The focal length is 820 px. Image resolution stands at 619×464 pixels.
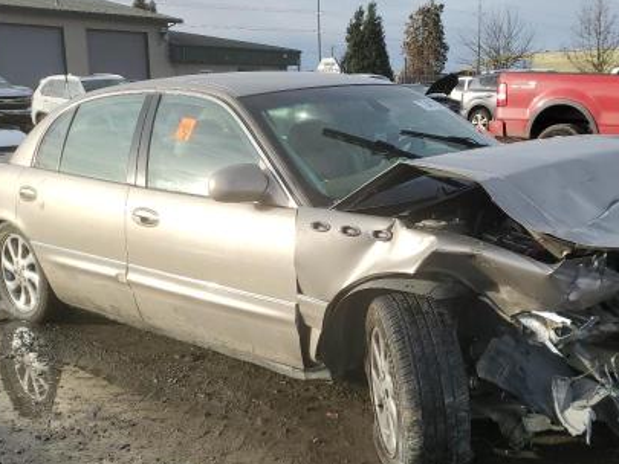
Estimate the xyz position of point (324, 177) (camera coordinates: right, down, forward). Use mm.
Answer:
(74, -253, 3852)

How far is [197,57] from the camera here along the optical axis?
4376cm

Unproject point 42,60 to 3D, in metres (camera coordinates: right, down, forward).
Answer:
(-11.95, -7.68, 38.30)

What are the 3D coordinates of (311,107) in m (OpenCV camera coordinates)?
(0.01, -0.64, 4.27)

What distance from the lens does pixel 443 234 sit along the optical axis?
312cm

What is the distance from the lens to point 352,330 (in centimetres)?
367

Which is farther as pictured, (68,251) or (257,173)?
(68,251)

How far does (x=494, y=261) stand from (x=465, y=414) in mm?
617

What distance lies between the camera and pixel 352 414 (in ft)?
13.3

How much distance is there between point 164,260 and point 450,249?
1.77 m

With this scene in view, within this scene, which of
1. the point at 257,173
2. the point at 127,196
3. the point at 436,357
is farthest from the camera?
the point at 127,196

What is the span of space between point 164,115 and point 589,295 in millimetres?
2578

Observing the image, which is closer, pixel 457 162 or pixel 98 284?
pixel 457 162

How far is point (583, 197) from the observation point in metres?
3.25

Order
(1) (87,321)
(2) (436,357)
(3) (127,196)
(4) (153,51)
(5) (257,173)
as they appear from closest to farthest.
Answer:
(2) (436,357), (5) (257,173), (3) (127,196), (1) (87,321), (4) (153,51)

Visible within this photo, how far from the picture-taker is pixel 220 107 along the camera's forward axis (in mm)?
4221

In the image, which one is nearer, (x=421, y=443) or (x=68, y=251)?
(x=421, y=443)

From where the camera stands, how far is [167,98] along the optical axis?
455cm

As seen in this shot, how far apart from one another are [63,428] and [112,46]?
38.8 meters

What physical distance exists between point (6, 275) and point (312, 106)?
9.04ft

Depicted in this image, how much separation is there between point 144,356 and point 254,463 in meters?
1.64

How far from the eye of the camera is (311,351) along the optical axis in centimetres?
371

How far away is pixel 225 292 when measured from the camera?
13.1 ft
